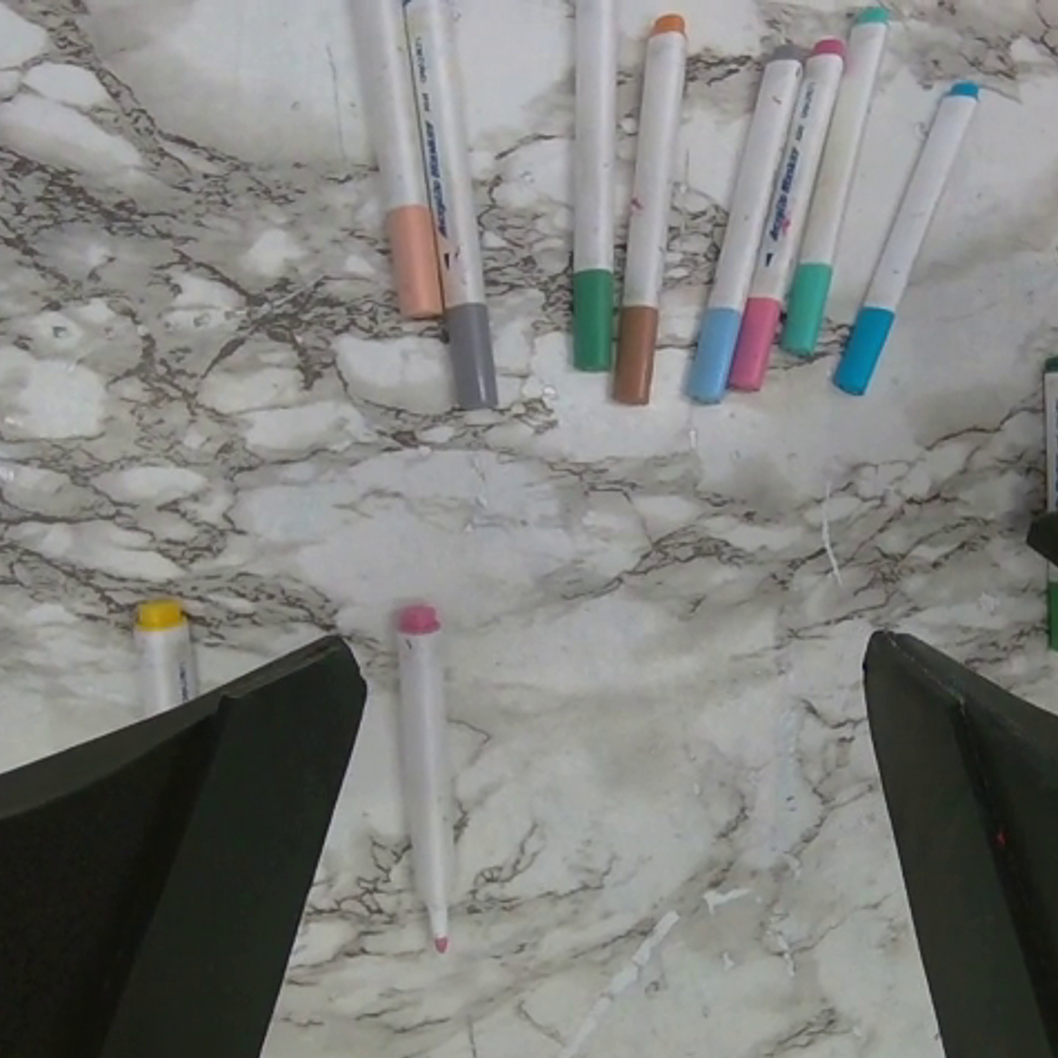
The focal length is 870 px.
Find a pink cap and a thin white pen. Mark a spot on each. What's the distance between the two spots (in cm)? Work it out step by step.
Pink cap: at (761, 312), depth ≈ 29.4 cm
Thin white pen: at (418, 632), depth ≈ 26.4 cm
Gap across the image ≈ 15.0 cm
Depth gap = 29.4 - 26.4 = 3.0 cm
Total distance = √(gap across the image² + depth gap²) = √(15.0² + 3.0²) = 15.3 cm
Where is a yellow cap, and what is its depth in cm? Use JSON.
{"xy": [158, 612], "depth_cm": 23.6}
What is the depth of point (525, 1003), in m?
0.295
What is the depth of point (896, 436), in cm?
33.0
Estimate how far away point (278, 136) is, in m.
0.243
